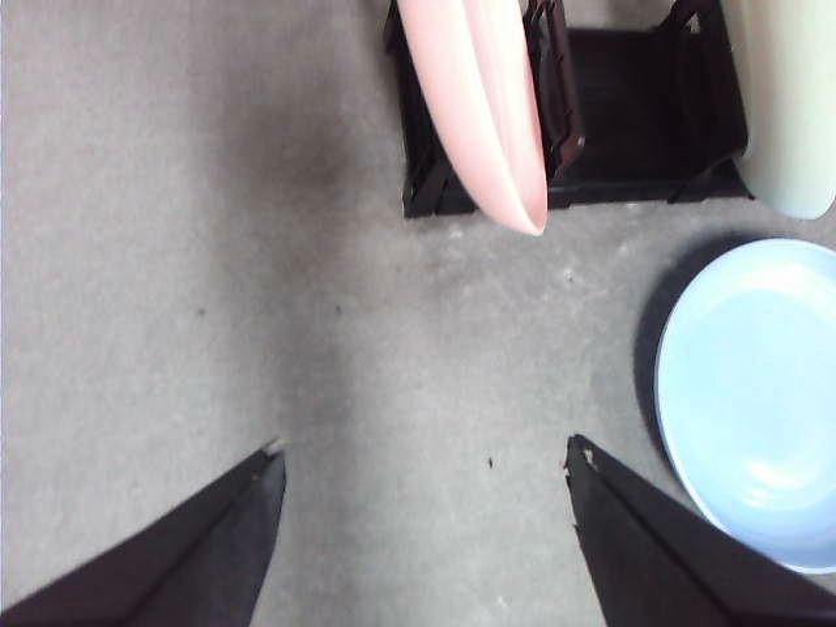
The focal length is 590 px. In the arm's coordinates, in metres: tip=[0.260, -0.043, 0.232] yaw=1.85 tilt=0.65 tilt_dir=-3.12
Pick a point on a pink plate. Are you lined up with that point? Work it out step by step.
Pink plate: at (485, 106)
Where the gripper would land, going straight down: (355, 471)
Offset right in the picture ≈ 0.030 m
Offset up in the picture ≈ 0.123 m
Picture right, in the arm's axes = (cos(yaw), sin(yaw)) = (cos(1.85), sin(1.85)) = (-0.276, 0.961)
Picture up, in the arm's axes = (-sin(yaw), cos(yaw)) = (-0.961, -0.276)
Move = offset right * picture right + offset up * picture up = 0.030 * (-0.276, 0.961) + 0.123 * (-0.961, -0.276) = (-0.126, -0.005) m
Target = tip + move = (0.260, -0.043) + (-0.126, -0.005) = (0.134, -0.048) m
Length of the move = sqrt((-0.126)^2 + (-0.005)^2) = 0.126 m
Lined up (within 0.02 m)? 0.126 >= 0.02, so no
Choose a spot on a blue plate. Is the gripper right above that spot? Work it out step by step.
Blue plate: at (759, 406)
Where the gripper would land, going straight down: (355, 471)
Offset right in the picture ≈ 0.257 m
Offset up in the picture ≈ 0.041 m
Picture right, in the arm's axes = (cos(yaw), sin(yaw)) = (cos(1.85), sin(1.85)) = (-0.276, 0.961)
Picture up, in the arm's axes = (-sin(yaw), cos(yaw)) = (-0.961, -0.276)
Move = offset right * picture right + offset up * picture up = 0.257 * (-0.276, 0.961) + 0.041 * (-0.961, -0.276) = (-0.110, 0.236) m
Target = tip + move = (0.260, -0.043) + (-0.110, 0.236) = (0.150, 0.193) m
Length of the move = sqrt((-0.110)^2 + 0.236^2) = 0.260 m
Lined up (within 0.02 m)? 0.260 >= 0.02, so no
